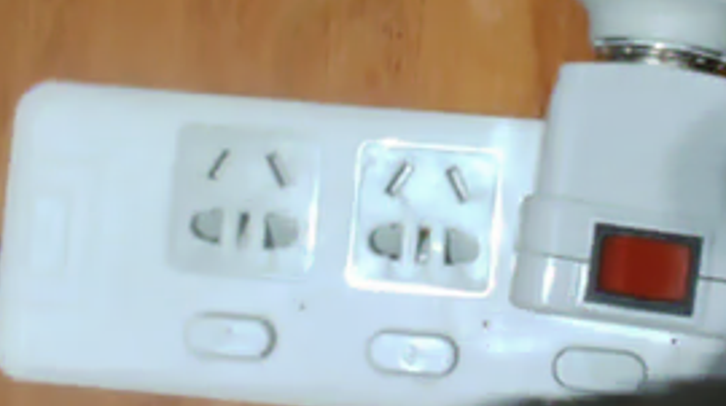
Does the socket at pixel (243,200) surpass 1 cm in width? Write 1 for yes and 0 for no.
1

Estimate depth: the socket at pixel (243,200).
27.9 cm.

So how far away from us is the red switch in this picture?
20.7 cm.

